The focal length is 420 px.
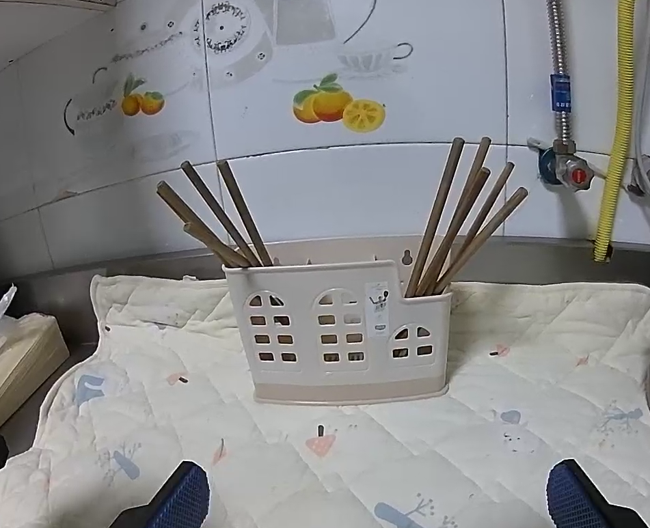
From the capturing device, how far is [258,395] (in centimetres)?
40.5

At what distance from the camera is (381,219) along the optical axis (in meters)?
0.481

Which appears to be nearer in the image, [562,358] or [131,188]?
[562,358]

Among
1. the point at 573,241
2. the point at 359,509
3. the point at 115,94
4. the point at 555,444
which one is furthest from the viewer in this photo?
the point at 115,94

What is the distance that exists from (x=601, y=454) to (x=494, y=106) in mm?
364

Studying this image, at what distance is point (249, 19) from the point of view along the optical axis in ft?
1.376

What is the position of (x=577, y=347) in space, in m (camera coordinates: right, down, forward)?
(0.286, 0.085, 0.410)

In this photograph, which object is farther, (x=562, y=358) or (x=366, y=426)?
(x=562, y=358)

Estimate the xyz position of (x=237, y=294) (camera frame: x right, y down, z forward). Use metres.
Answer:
(-0.076, 0.024, 0.361)

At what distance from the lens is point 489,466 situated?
0.932 feet

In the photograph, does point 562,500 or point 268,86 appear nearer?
point 562,500

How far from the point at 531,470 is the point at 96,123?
2.074 ft

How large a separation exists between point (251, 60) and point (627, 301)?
20.52 inches

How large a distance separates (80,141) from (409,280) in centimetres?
48.3

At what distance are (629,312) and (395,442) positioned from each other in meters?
0.335

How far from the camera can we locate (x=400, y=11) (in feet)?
1.286

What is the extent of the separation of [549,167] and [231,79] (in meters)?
0.369

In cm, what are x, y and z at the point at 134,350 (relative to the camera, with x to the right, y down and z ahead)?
(-25.0, 10.2, 50.1)

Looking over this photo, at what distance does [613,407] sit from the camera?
1.037 feet

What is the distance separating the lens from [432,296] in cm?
34.4

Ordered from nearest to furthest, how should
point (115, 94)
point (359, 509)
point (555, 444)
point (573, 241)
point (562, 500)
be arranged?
1. point (562, 500)
2. point (359, 509)
3. point (555, 444)
4. point (573, 241)
5. point (115, 94)

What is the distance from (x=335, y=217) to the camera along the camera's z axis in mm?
490

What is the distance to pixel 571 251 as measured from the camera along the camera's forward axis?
0.426 metres
